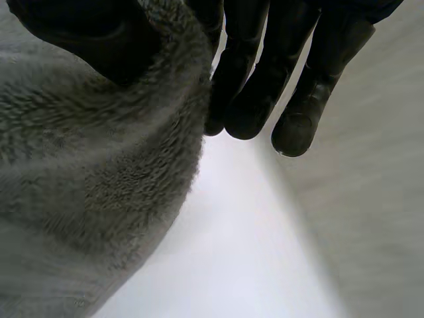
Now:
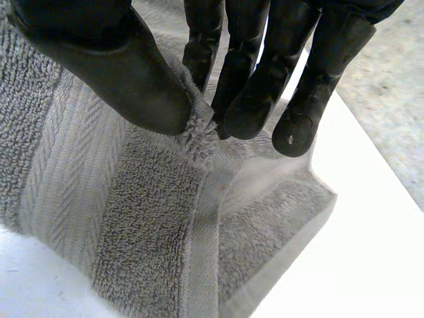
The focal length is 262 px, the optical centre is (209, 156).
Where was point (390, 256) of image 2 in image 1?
out of view
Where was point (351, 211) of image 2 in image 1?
[268, 307]
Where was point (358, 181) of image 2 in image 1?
[281, 272]
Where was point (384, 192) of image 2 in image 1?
[304, 280]
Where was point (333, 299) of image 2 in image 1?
out of view
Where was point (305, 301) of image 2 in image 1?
out of view
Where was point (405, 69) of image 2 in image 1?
[332, 172]
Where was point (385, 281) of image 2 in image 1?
out of view
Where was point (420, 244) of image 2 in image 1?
out of view
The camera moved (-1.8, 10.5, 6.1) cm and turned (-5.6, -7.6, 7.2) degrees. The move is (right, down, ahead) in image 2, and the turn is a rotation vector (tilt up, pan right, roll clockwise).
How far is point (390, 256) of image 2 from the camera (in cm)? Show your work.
Match in image 1: out of view, so can't triangulate
Estimated depth: about 33.5 cm
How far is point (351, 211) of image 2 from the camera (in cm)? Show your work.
Match in image 1: (268, 307)
Lens distortion: small
With the camera's turn undone = (268, 307) rotated by (5.6, 7.6, -7.2) degrees = (319, 270)
Disparity in y = 270 - 211 = 59 px
Pixels from centre = 270 - 156 = 114 px
Depth = (focal length * move down - pixels from centre * move ahead) / disparity = (262 * 10.5 - 114 * 6.1) / 59 = (2751 - 695.4) / 59 = 2055.6 / 59 = 34.8 cm
